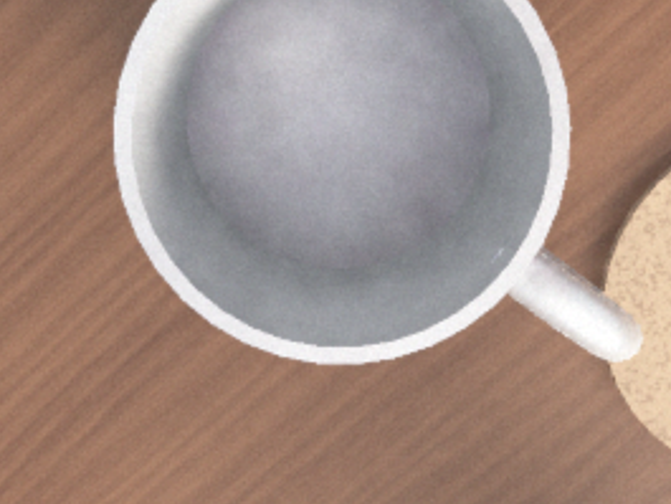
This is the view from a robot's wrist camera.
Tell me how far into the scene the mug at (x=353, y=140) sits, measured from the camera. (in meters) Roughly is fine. That's 0.26 meters.
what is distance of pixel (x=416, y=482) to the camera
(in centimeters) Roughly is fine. Pixel (x=416, y=482) sits about 28 centimeters away.
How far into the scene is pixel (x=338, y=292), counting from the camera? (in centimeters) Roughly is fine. 24 centimeters, roughly.
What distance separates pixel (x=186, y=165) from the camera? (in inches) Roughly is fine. Looks like 10 inches.
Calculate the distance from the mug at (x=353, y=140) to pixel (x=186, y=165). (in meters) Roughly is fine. Around 0.04 meters, point to point.
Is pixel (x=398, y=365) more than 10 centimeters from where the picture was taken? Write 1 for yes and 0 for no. 1
